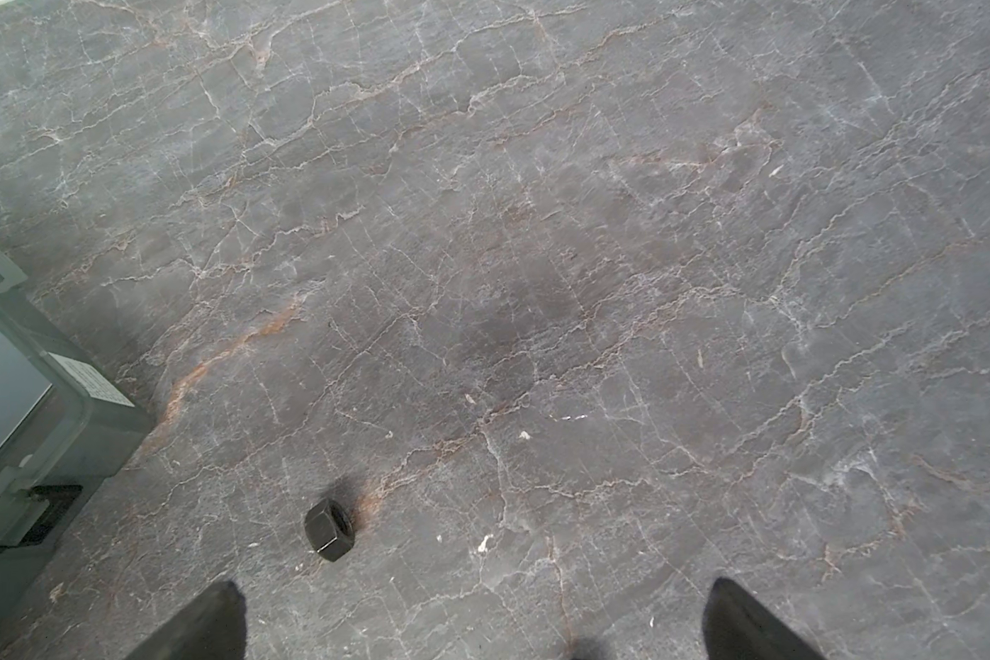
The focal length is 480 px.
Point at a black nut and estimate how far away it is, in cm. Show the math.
Pixel: (327, 522)
Endpoints: (311, 509), (347, 552)
Span in the image = sqrt((347 - 311)^2 + (552 - 509)^2) = 56 px
Real span: about 2.2 cm
Distance = focal length * real span / span in the image = 480 * 2.2 / 56 = 18.9 cm
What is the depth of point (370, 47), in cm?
28.6
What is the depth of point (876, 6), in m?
0.255
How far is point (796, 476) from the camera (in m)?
0.200
